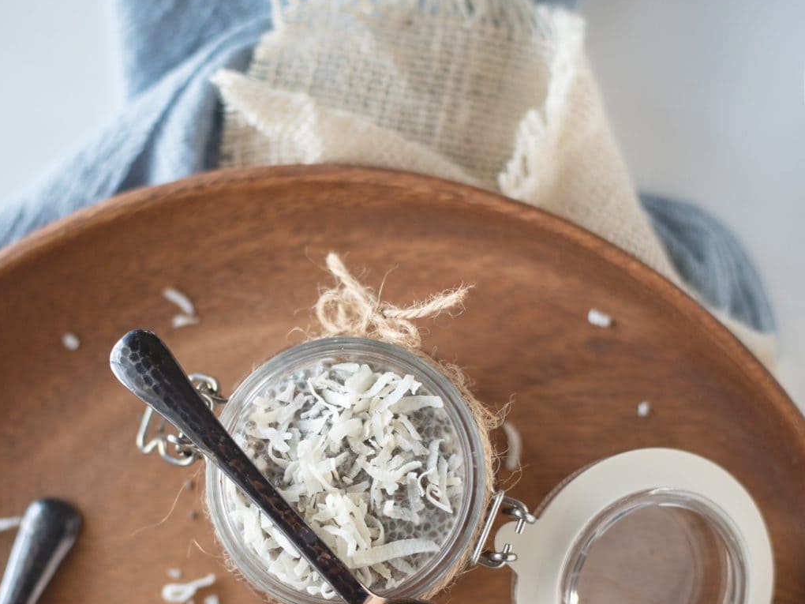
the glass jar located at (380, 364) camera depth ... 38.8 cm
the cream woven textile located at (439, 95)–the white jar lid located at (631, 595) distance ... 16.3 cm
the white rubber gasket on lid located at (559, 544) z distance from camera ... 40.4 cm
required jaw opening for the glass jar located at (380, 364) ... 7.2 cm
